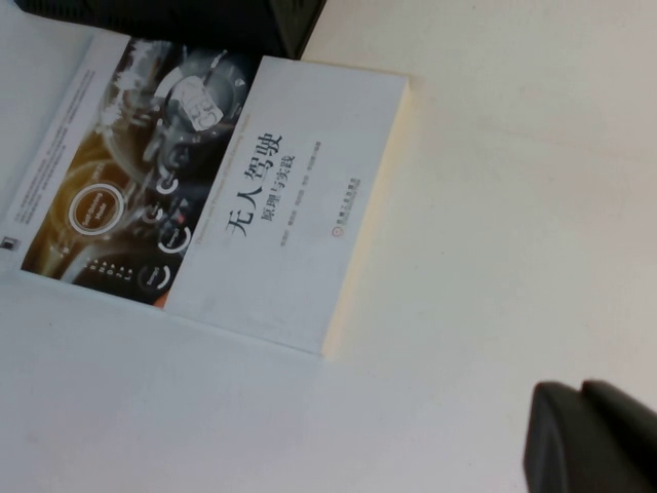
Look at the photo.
In terms of depth, which comes first from the camera: the spot at (202, 68) or the spot at (620, 408)?
The spot at (620, 408).

Give me the depth of the spot at (526, 58). Roughly is fine. Write numbers in words.
Thirty-nine centimetres.

distance camera the spot at (413, 369)
Roughly is fine. Write numbers in words.
Thirty-three centimetres.

How far back from the lens is the spot at (339, 244)? Roughly is fine. Write numbers in words.
Thirty-six centimetres.

